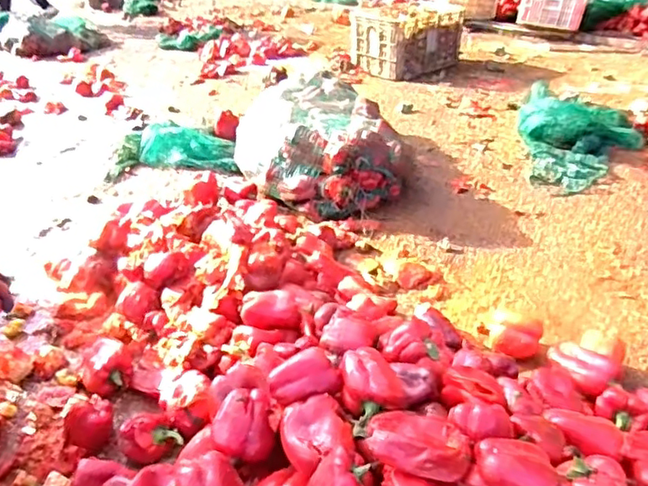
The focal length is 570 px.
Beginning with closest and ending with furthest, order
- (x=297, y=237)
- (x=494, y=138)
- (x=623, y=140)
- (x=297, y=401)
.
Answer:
(x=297, y=401) → (x=297, y=237) → (x=623, y=140) → (x=494, y=138)

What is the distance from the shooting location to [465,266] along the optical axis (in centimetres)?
113.1

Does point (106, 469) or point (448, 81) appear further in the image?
point (448, 81)

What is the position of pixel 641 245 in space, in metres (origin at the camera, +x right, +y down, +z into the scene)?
(0.608, 0.006, 1.100)

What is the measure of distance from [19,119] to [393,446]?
1.456 meters

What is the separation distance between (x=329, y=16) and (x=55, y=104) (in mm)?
1007

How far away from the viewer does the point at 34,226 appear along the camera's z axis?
1.213 m

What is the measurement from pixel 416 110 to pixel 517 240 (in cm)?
56.6

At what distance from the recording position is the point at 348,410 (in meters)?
0.618

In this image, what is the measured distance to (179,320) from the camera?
3.060ft

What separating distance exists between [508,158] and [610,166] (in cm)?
22.0

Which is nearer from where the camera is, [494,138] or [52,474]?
[52,474]

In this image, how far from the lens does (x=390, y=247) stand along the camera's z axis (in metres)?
1.188

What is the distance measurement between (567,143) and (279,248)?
30.11 inches

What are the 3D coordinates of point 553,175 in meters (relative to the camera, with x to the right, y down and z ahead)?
(0.520, -0.153, 1.297)

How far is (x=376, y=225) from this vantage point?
4.054ft

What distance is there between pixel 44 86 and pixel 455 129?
1.205 meters

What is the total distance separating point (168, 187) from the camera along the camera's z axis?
137.7 centimetres

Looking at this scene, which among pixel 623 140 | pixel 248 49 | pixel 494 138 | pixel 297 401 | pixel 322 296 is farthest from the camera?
pixel 248 49

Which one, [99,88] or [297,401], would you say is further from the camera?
[99,88]

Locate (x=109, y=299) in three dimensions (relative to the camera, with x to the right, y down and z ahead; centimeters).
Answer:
(-40.1, 10.6, 104.7)

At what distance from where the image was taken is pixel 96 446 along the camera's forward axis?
0.791 metres

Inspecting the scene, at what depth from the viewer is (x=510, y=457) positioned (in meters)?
0.504
